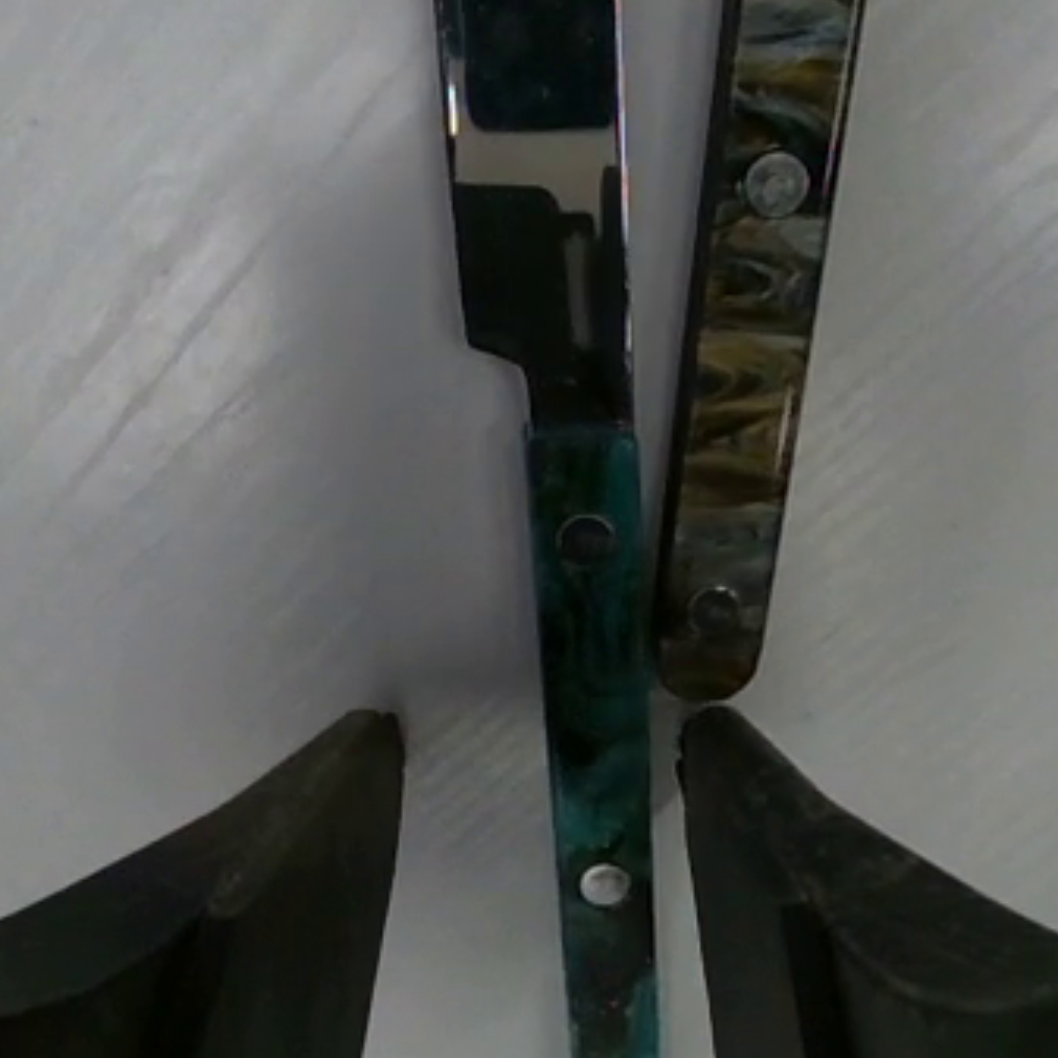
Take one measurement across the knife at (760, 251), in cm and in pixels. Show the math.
Real size: about 1.2 cm
Endpoints: (700, 243), (821, 260)
Size in pixels = sqrt((821 - 700)^2 + (260 - 243)^2) = 122 px
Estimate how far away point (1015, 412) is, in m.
0.13
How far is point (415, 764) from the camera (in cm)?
15.0
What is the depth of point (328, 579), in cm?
13.9
